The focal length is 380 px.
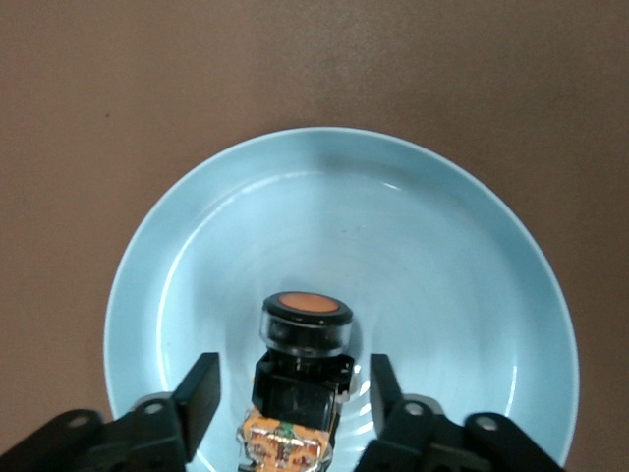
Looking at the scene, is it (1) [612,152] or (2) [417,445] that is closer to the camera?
(2) [417,445]

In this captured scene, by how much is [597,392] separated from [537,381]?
0.029 metres

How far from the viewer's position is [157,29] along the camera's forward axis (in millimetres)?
178

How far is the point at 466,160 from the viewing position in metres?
0.155

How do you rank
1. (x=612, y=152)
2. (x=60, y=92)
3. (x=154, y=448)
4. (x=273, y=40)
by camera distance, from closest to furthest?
(x=154, y=448), (x=612, y=152), (x=273, y=40), (x=60, y=92)

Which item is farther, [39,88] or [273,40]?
[39,88]

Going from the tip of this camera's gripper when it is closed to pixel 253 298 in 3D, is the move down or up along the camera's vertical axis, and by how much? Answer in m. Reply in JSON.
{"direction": "up", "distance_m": 0.037}

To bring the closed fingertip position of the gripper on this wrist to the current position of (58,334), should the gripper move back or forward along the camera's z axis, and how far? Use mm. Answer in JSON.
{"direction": "forward", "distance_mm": 28}

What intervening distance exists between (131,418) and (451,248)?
0.124 meters

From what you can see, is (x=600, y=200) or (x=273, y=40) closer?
(x=600, y=200)

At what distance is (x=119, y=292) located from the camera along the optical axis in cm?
16.4

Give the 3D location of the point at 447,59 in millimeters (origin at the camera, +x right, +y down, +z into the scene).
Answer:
(53, -74, 155)

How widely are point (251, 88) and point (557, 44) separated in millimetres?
126

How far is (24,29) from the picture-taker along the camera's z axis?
0.625ft

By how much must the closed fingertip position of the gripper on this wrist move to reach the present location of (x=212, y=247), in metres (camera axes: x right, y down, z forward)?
(-0.036, -0.059, 0.004)

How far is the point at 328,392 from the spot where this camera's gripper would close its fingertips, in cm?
3.3

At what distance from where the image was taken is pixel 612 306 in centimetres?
14.6

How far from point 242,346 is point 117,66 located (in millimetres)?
146

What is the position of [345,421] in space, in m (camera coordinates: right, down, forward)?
(0.012, 0.076, 0.160)

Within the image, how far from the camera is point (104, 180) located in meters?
0.185

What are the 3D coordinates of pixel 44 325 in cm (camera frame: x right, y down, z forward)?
(-14.0, 4.4, 19.4)

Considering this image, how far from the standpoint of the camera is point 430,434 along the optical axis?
10.4 centimetres

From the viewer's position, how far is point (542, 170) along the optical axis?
0.150 metres

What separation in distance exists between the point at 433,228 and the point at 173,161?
121mm

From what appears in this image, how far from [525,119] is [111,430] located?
181 millimetres

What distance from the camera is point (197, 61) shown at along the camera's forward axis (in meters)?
0.175

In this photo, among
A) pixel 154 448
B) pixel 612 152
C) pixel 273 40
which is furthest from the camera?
pixel 273 40
